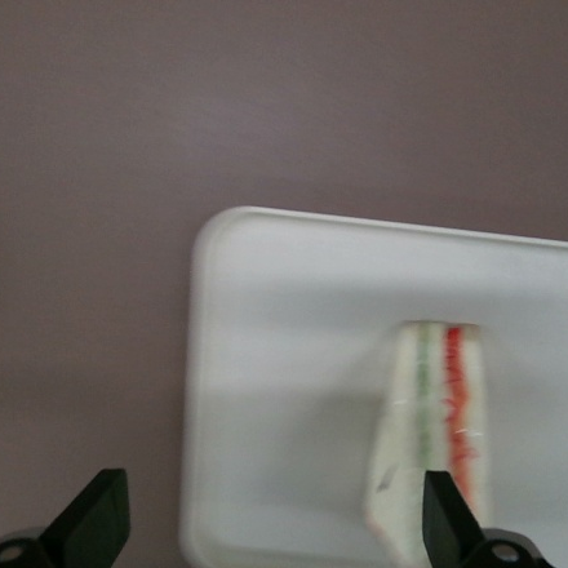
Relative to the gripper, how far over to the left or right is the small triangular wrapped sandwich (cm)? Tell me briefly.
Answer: Close to 8.6 centimeters to the right.
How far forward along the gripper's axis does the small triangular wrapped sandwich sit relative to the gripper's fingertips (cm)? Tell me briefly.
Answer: Around 15.1 centimeters forward.
